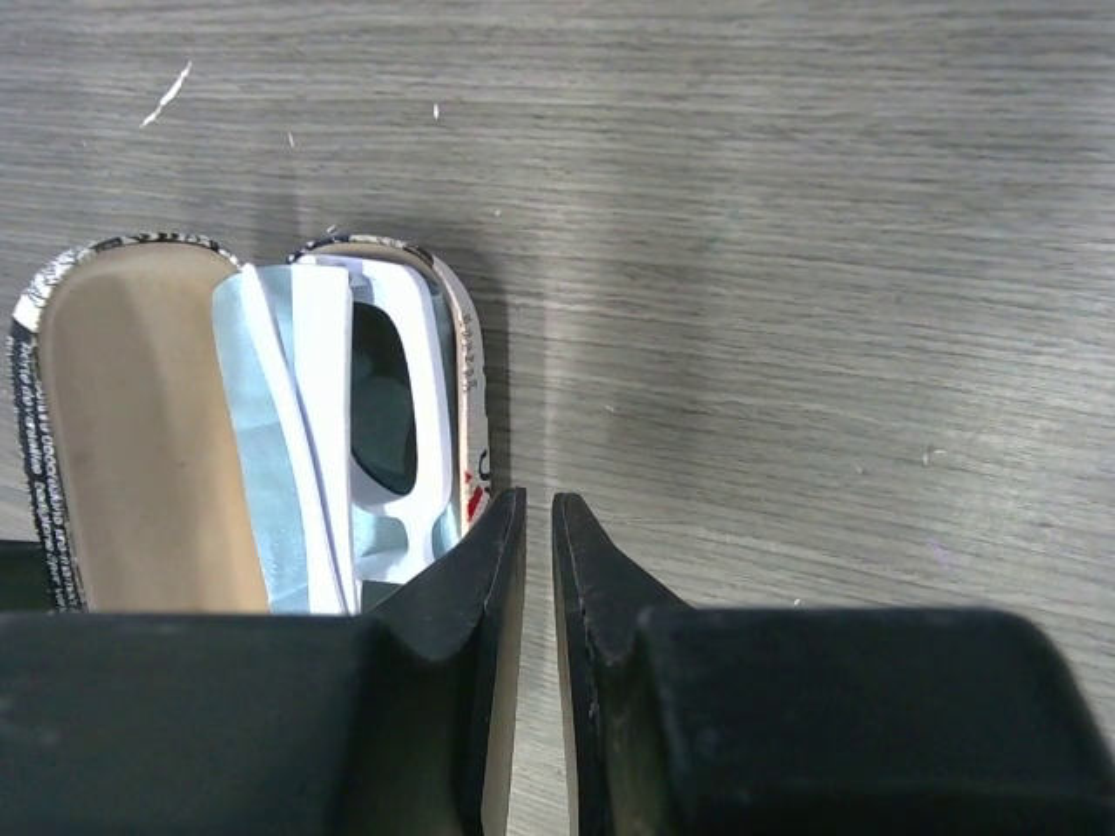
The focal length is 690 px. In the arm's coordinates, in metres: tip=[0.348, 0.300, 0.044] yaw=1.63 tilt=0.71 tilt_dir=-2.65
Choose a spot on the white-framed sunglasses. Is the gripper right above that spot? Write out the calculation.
White-framed sunglasses: at (431, 418)
Spot straight below the gripper: (579, 468)
Gap right in the image ≈ -0.024 m
Gap up in the image ≈ 0.019 m
Image right, in the arm's axes = (cos(yaw), sin(yaw)) = (cos(1.63), sin(1.63)) = (-0.059, 0.998)
Image up, in the arm's axes = (-sin(yaw), cos(yaw)) = (-0.998, -0.059)
Move = gap right · image right + gap up · image up = -0.024 · (-0.059, 0.998) + 0.019 · (-0.998, -0.059) = (-0.018, -0.025) m
New position = tip + move = (0.348, 0.300) + (-0.018, -0.025) = (0.330, 0.275) m
Distance to move = √((-0.018)² + (-0.025)²) = 0.031 m
Lined up (within 0.02 m)? 0.031 ≥ 0.02, so no
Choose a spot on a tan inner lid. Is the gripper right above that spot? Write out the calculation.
Tan inner lid: at (131, 418)
Spot straight below the gripper: (579, 468)
Gap right in the image ≈ -0.080 m
Gap up in the image ≈ 0.021 m
Image right, in the arm's axes = (cos(yaw), sin(yaw)) = (cos(1.63), sin(1.63)) = (-0.059, 0.998)
Image up, in the arm's axes = (-sin(yaw), cos(yaw)) = (-0.998, -0.059)
Move = gap right · image right + gap up · image up = -0.080 · (-0.059, 0.998) + 0.021 · (-0.998, -0.059) = (-0.016, -0.081) m
New position = tip + move = (0.348, 0.300) + (-0.016, -0.081) = (0.332, 0.219) m
Distance to move = √((-0.016)² + (-0.081)²) = 0.083 m
Lined up (within 0.02 m)? 0.083 ≥ 0.02, so no
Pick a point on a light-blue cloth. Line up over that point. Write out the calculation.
Light-blue cloth: at (262, 436)
Spot straight below the gripper: (579, 468)
Gap right in the image ≈ -0.062 m
Gap up in the image ≈ 0.015 m
Image right, in the arm's axes = (cos(yaw), sin(yaw)) = (cos(1.63), sin(1.63)) = (-0.059, 0.998)
Image up, in the arm's axes = (-sin(yaw), cos(yaw)) = (-0.998, -0.059)
Move = gap right · image right + gap up · image up = -0.062 · (-0.059, 0.998) + 0.015 · (-0.998, -0.059) = (-0.011, -0.063) m
New position = tip + move = (0.348, 0.300) + (-0.011, -0.063) = (0.337, 0.237) m
Distance to move = √((-0.011)² + (-0.063)²) = 0.064 m
Lined up before moving (within 0.02 m)? 0.064 ≥ 0.02, so no
